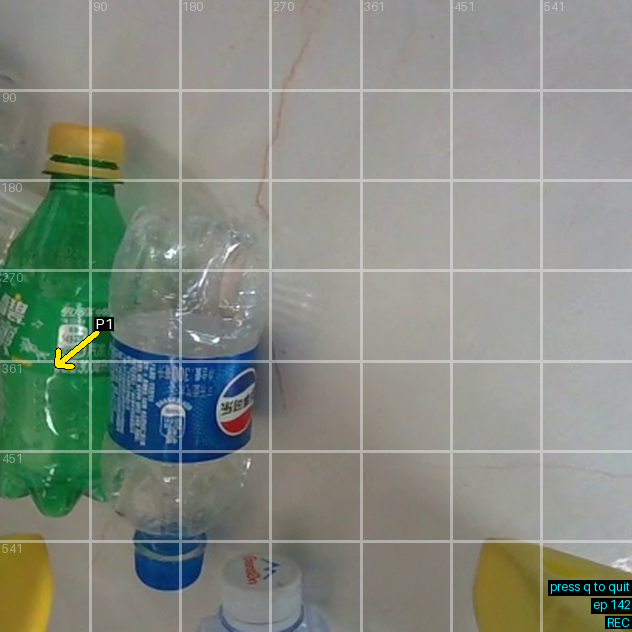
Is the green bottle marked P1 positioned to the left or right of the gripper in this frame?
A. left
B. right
A
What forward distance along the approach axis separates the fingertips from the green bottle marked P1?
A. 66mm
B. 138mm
B
